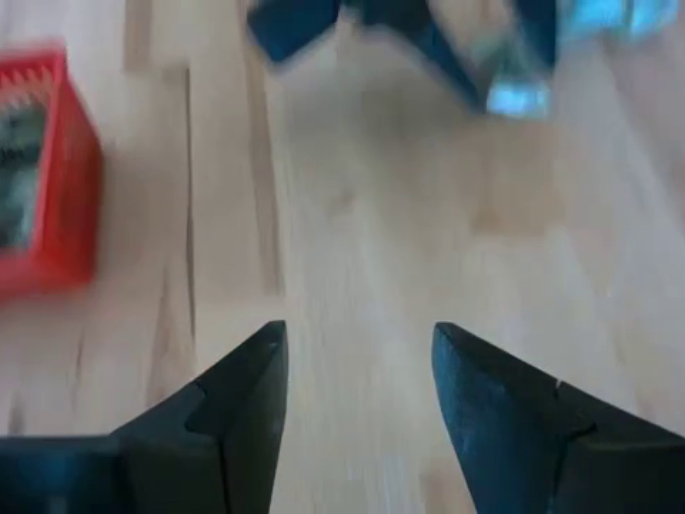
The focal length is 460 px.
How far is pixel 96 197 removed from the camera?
0.23m

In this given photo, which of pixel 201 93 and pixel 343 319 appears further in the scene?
pixel 201 93

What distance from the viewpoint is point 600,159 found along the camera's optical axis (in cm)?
22.3

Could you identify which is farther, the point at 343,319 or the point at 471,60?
the point at 471,60

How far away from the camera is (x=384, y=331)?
0.20 metres

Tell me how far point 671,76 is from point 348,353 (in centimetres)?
21.1

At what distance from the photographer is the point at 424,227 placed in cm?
21.7

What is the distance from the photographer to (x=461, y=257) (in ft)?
0.69

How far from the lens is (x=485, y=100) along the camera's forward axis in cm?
23.3

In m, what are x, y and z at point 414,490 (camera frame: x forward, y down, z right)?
(0.175, 0.089, 0.027)

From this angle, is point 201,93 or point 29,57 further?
point 201,93

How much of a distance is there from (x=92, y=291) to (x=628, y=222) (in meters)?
0.25

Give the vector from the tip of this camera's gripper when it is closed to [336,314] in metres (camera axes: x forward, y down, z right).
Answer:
(0.094, 0.005, -0.008)

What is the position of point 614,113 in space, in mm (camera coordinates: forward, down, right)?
(232, -70, 133)

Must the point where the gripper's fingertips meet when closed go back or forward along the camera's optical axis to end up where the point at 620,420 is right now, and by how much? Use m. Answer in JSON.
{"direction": "back", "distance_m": 0.046}

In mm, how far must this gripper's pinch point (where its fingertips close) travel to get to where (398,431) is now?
90

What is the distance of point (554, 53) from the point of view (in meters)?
0.22

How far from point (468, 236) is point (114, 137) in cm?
19.8

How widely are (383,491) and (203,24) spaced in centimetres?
27.5

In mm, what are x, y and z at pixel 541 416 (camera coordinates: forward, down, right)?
(65, 22, 27)

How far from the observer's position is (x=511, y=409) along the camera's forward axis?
0.236ft

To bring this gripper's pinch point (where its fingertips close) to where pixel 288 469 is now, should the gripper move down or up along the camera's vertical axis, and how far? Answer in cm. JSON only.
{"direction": "down", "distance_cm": 6.4}

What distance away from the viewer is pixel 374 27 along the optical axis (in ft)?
0.65

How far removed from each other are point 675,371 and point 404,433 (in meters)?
0.11

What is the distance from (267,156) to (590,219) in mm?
156
